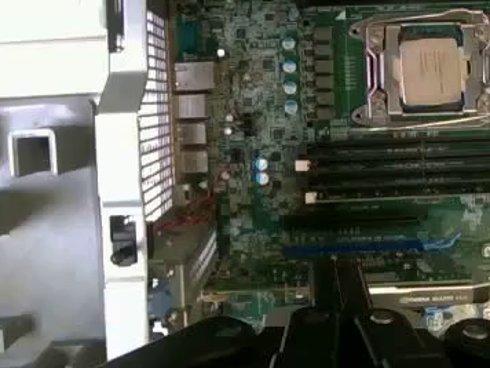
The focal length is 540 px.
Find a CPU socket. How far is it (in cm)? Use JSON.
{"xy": [428, 62], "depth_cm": 35.0}
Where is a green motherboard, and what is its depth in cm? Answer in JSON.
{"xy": [408, 197], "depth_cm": 35.6}
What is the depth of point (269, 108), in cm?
35.9
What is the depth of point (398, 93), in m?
0.351
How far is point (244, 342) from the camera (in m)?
0.097
